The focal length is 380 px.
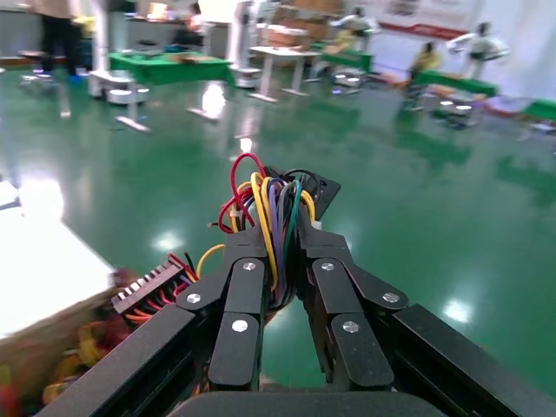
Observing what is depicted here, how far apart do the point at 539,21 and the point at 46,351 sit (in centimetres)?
560.7

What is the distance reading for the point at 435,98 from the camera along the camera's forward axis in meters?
4.710

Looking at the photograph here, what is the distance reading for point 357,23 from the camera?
4823 millimetres

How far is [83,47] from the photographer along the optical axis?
3.394 m

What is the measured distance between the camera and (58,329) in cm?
43.9

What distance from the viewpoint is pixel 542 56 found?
4.501 m

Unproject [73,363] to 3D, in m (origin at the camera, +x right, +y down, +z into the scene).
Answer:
(-0.245, 0.186, 0.437)

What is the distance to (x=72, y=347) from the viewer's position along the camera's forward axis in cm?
45.1

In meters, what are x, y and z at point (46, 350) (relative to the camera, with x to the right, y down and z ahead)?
(-0.273, 0.168, 0.428)

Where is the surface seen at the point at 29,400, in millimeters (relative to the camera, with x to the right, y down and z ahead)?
(-284, 221, 413)

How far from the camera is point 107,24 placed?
297.6 centimetres

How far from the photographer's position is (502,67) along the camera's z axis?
473.6cm

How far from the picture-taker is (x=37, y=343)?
421mm
